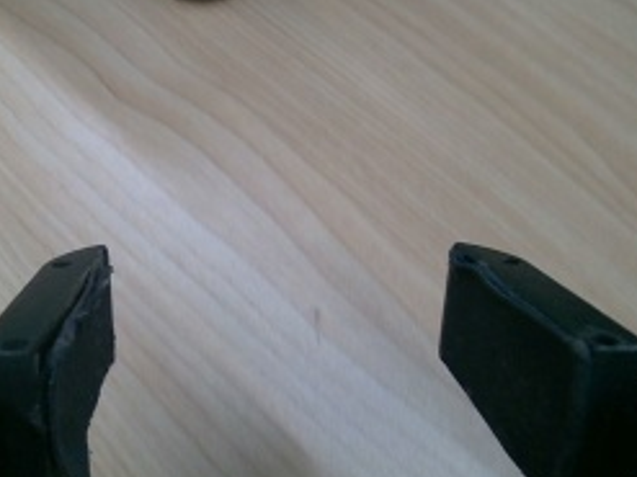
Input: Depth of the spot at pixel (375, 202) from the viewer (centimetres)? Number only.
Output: 18.4
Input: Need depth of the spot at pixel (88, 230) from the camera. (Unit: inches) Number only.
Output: 5.9
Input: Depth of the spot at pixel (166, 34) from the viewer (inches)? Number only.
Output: 7.7
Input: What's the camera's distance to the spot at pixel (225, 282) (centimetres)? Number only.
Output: 15.4
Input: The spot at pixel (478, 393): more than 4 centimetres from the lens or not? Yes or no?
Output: yes
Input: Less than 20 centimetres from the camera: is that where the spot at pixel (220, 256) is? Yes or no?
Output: yes
